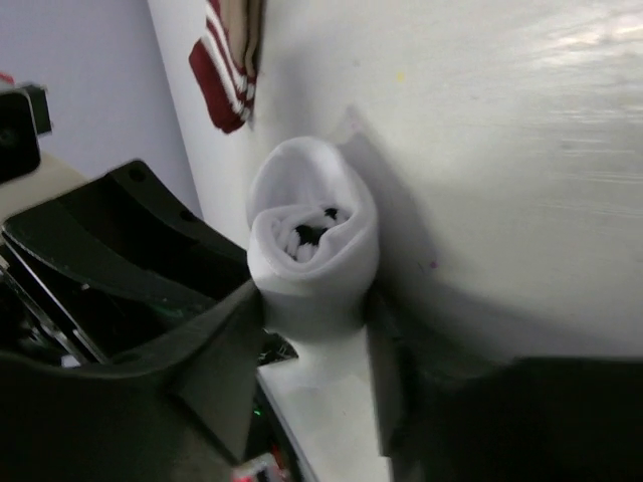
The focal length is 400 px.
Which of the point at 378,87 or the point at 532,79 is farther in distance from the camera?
the point at 378,87

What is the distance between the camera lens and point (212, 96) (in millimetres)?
246

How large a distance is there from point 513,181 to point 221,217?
438mm

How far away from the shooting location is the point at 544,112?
71 millimetres

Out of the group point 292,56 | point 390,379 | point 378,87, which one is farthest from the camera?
point 292,56

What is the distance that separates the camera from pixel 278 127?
0.20 meters

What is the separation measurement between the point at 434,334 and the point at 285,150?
0.08 meters

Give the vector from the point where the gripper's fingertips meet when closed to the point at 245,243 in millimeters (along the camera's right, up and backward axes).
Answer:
(-76, 14, -235)

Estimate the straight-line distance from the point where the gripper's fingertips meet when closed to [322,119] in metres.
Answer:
0.07

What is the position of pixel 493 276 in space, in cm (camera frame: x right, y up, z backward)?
(3.9, -0.9, -9.4)

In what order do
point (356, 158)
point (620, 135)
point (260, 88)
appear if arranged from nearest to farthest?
point (620, 135), point (356, 158), point (260, 88)

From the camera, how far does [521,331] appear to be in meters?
0.09

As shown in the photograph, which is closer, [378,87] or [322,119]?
[378,87]

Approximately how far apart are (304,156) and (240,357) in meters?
0.07

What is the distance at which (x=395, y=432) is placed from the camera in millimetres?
85

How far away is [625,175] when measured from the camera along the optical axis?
0.06 meters

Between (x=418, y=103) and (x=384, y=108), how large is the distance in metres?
0.02

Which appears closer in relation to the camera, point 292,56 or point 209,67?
point 292,56

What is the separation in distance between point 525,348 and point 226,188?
1.151 feet

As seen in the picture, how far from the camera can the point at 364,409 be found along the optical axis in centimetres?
20.4

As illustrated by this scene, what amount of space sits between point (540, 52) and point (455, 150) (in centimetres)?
2.9

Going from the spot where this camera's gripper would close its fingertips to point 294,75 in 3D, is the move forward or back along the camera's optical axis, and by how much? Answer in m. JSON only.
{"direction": "forward", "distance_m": 0.020}

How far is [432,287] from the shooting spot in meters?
0.12

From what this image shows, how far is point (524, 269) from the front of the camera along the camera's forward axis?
85mm

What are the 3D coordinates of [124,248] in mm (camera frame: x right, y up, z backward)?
(-95, -4, -181)

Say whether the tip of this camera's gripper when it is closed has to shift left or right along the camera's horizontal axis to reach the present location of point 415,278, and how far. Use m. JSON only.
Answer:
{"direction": "right", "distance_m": 0.033}

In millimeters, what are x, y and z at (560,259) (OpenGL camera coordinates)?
(45, -4, -76)
